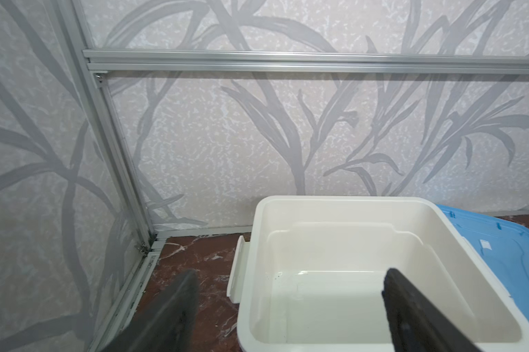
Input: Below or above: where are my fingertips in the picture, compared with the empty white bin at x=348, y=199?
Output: below
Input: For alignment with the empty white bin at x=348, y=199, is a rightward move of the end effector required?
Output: yep
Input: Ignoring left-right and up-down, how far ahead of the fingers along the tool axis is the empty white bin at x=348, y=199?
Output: 29 cm
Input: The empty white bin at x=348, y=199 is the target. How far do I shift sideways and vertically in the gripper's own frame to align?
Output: 11 cm to the right and 18 cm down
